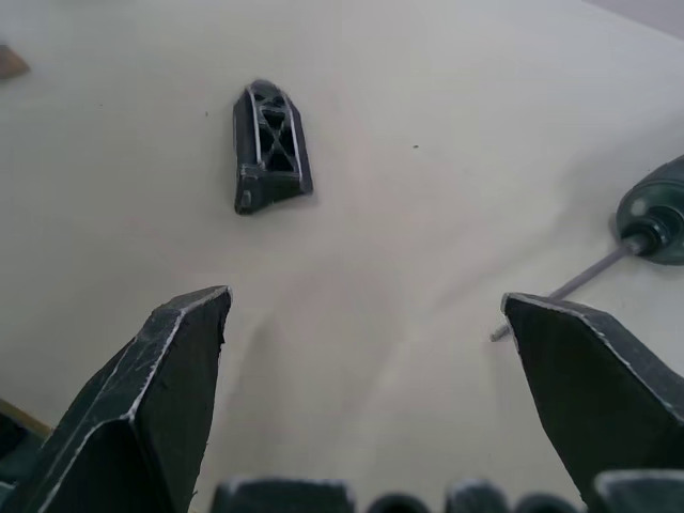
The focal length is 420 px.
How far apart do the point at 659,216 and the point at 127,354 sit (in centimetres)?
18.5

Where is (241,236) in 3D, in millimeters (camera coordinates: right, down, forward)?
(-35, -7, 143)

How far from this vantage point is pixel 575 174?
0.189 m

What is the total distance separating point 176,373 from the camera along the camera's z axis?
0.068 metres

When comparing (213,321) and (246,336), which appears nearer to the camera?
(213,321)

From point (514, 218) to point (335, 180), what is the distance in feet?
0.241

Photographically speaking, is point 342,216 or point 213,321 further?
point 342,216

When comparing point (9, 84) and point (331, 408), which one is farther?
point (9, 84)

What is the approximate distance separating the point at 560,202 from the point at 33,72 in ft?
0.741

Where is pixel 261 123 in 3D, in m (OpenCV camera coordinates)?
(-0.031, -0.050, 0.156)

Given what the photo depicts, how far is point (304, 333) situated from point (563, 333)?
2.87 inches

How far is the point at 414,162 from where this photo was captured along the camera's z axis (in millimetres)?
177

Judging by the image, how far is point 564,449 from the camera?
8.1cm

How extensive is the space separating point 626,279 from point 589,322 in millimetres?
110

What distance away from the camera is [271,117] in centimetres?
16.4

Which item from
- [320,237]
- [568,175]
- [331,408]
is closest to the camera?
[331,408]

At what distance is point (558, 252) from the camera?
6.36 inches

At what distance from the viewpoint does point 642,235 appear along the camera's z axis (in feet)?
0.539

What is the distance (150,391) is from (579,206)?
17.9 centimetres

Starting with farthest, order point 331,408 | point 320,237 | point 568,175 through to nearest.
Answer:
point 568,175
point 320,237
point 331,408

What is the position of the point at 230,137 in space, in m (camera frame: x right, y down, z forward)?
(-0.046, -0.048, 0.169)

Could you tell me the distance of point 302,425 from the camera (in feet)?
0.371

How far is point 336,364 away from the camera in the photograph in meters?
0.124
